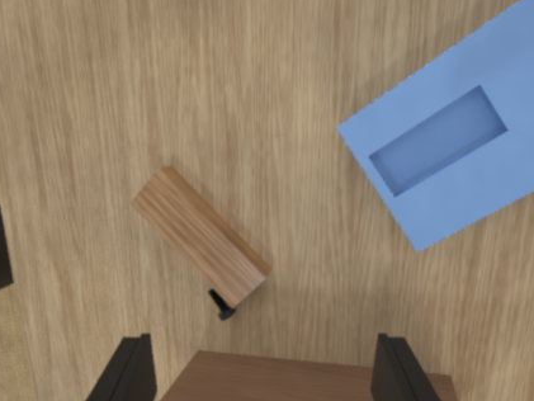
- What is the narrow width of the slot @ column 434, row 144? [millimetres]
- about 28 mm
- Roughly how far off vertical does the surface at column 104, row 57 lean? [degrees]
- about 90 deg
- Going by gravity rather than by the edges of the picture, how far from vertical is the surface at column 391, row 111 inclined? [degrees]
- about 90 deg
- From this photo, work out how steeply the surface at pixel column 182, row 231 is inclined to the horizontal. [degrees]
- about 0 deg
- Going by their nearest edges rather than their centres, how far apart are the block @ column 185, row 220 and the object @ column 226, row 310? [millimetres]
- about 6 mm
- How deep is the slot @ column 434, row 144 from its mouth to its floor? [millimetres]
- about 12 mm
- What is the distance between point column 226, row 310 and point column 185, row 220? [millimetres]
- about 82 mm
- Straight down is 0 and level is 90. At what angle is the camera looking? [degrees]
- about 19 deg
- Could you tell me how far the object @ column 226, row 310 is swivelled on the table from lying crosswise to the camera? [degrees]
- about 56 deg
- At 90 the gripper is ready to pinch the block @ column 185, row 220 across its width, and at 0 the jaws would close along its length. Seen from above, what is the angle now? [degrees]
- about 43 deg
